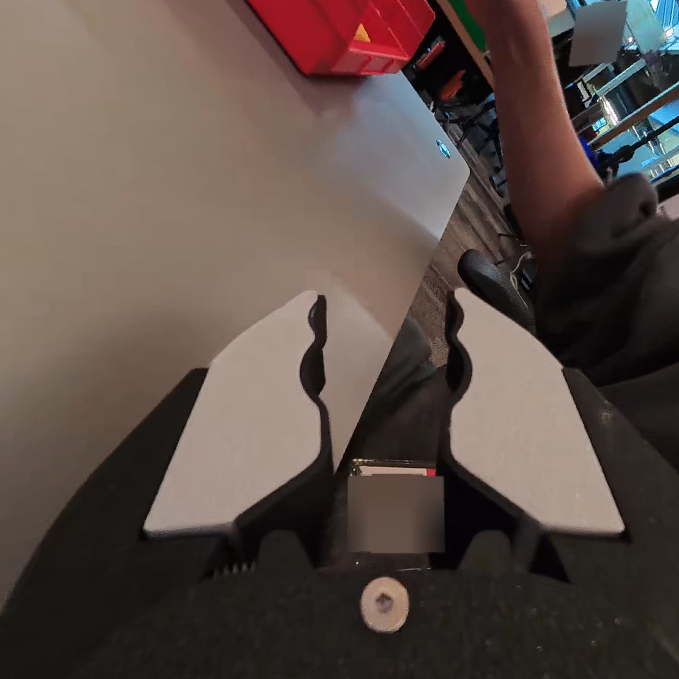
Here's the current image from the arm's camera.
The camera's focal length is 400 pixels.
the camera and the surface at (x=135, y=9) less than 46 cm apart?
yep
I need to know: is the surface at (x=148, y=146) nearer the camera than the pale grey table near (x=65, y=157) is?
nope
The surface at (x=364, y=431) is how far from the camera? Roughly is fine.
29 cm
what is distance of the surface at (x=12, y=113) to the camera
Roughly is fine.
18 cm
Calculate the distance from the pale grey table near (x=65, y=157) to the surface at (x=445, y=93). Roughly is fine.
358 cm
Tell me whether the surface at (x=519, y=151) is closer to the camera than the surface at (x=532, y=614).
nope
